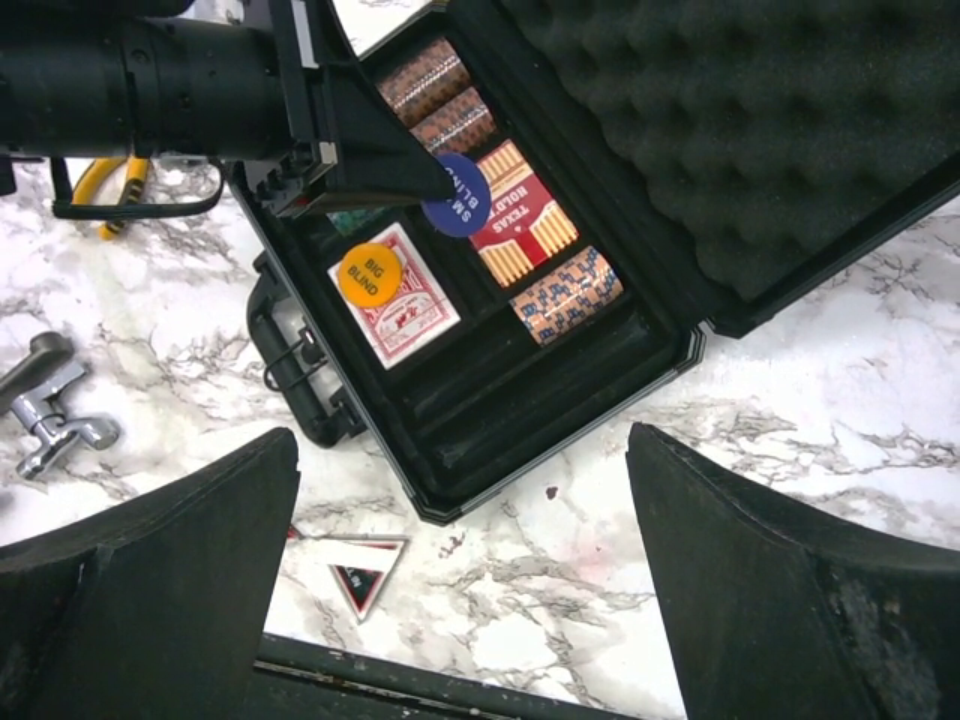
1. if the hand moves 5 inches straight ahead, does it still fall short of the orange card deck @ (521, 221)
Yes.
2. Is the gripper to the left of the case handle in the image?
No.
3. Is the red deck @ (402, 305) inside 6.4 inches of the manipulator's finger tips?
No.
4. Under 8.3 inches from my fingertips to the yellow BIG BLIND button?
No.
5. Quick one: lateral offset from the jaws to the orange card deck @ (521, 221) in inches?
Right 1.3 inches.
